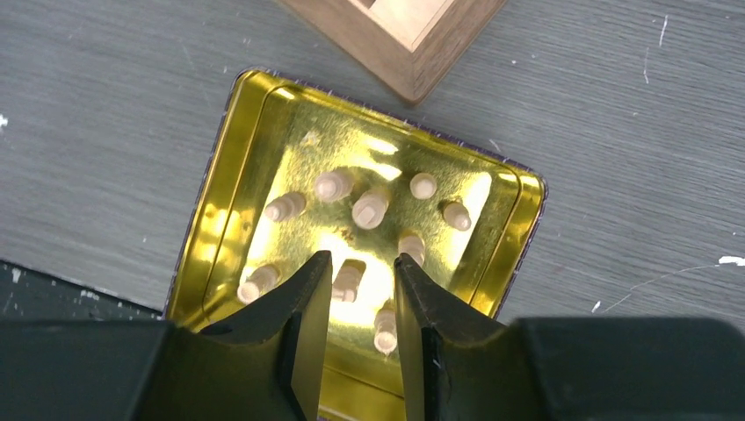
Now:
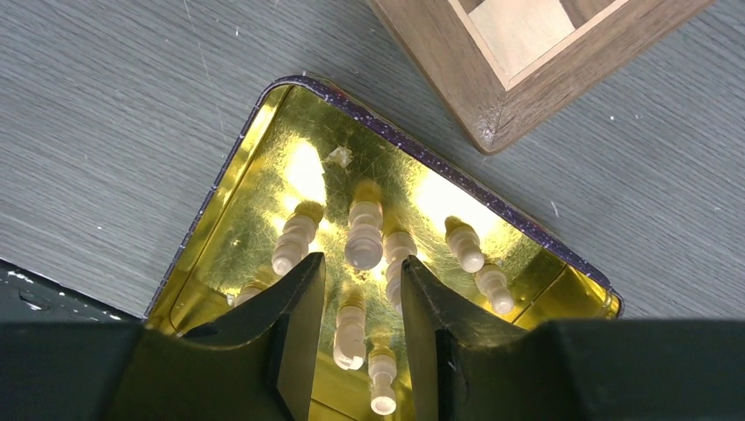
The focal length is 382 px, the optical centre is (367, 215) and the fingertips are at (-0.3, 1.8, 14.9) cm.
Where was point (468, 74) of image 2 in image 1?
[381, 48]
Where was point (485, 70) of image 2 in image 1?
[392, 42]
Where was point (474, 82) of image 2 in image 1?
[387, 52]
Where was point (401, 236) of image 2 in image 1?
[371, 190]
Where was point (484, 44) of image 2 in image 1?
[386, 24]
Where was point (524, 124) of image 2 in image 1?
[433, 72]
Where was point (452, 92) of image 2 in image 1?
[374, 63]
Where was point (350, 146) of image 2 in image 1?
[316, 129]
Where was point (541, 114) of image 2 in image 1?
[444, 62]
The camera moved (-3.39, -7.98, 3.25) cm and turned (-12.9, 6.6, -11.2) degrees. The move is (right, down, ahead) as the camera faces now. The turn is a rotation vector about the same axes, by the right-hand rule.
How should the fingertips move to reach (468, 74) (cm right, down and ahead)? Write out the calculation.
In image 1: (381, 48)
Lens distortion: small
Corrected for the turn = (381, 48) rotated by (12.9, -6.6, 11.2) degrees = (382, -64)
Disparity in y = -64 - 74 = -138 px
Pixels from centre = -64 - 215 = -279 px
Depth = (focal length * move down - pixels from centre * move ahead) / disparity = (382 * (-7.98) - (-279) * 3.25) / (-138) = (-3048.36 - (-906.75)) / (-138) = -2141.61 / (-138) = 15.5 cm
Right of the camera = (x - centre x) * depth / focal length = (468 - 367) * 15.5 / 382 = 4.1 cm
Down from the camera = (y - centre y) * depth / focal length = (74 - 215) * 15.5 / 382 = -5.7 cm
Offset = (right, down, depth) - fingertips = (4.1, -5.7, 15.5) - (-0.3, 1.8, 14.9) = (4.4, -7.5, 0.6) cm
Between the fingers? no
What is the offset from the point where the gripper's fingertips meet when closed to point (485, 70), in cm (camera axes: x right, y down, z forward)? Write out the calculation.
In image 1: (392, 42)
Lens distortion: small
Corrected for the turn = (392, 42) rotated by (12.9, -6.6, 11.2) degrees = (395, -68)
Disparity in y = -68 - 70 = -138 px
Pixels from centre = -68 - 215 = -283 px
Depth = (focal length * move down - pixels from centre * move ahead) / disparity = (382 * (-7.98) - (-283) * 3.25) / (-138) = (-3048.36 - (-919.75)) / (-138) = -2128.61 / (-138) = 15.4 cm
Right of the camera = (x - centre x) * depth / focal length = (485 - 367) * 15.4 / 382 = 4.8 cm
Down from the camera = (y - centre y) * depth / focal length = (70 - 215) * 15.4 / 382 = -5.8 cm
Offset = (right, down, depth) - fingertips = (4.8, -5.8, 15.4) - (-0.3, 1.8, 14.9) = (5.1, -7.6, 0.5) cm
Between the fingers? no
